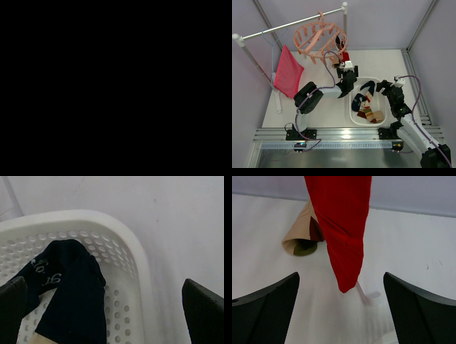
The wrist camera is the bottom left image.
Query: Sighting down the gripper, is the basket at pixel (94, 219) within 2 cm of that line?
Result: No
